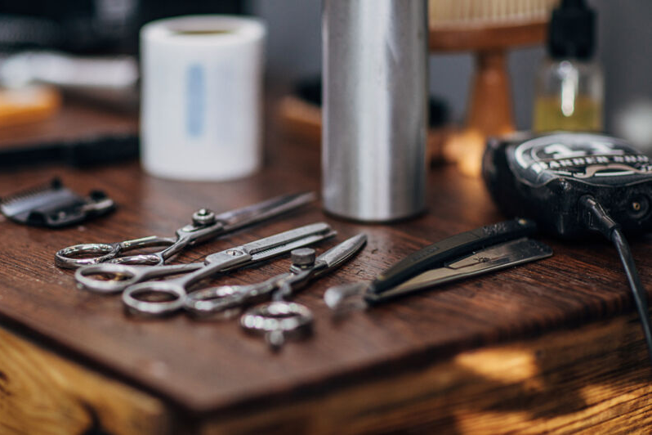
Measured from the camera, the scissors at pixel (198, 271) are 695 mm away.
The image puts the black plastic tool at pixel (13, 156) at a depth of 936 mm.
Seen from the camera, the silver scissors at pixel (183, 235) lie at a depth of 751 mm.
